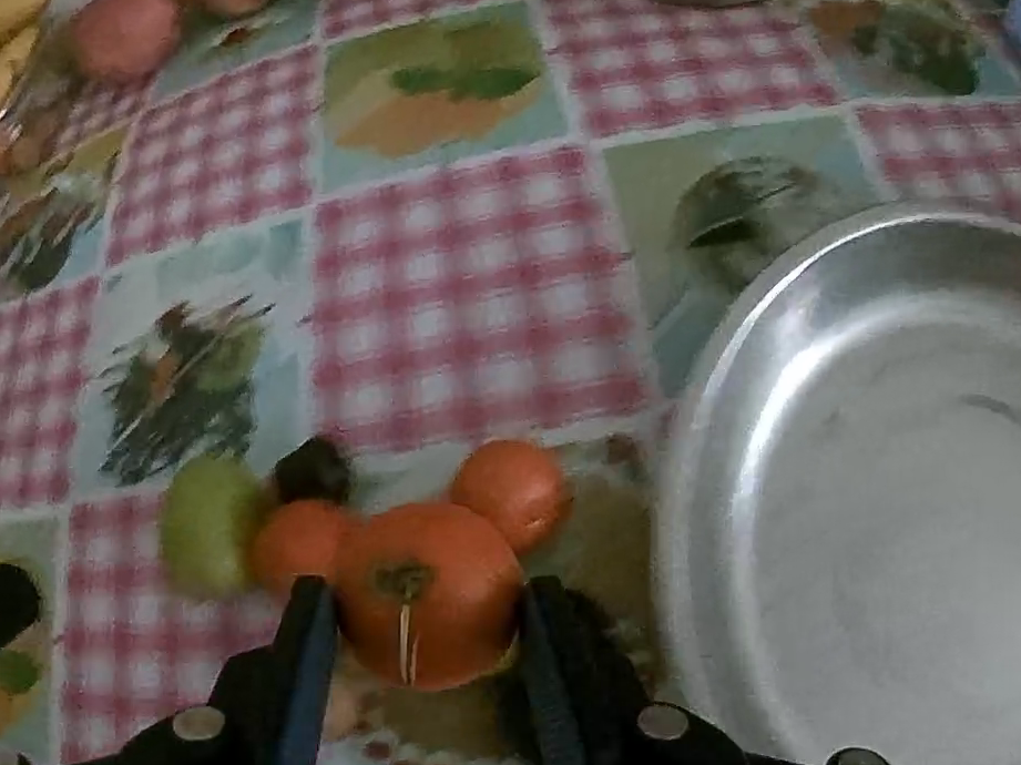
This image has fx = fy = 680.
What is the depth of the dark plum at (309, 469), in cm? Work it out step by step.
Physical size ≈ 2.7 cm
Endpoints: (274, 469), (352, 471)
Size in the image = √((352 - 274)² + (471 - 469)²) = 78 px
Distance = focal length · physical size / size in the image = 680 · 2.7 / 78 = 23.5 cm
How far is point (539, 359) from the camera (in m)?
0.236
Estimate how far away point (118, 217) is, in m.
0.334
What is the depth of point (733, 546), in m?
0.189
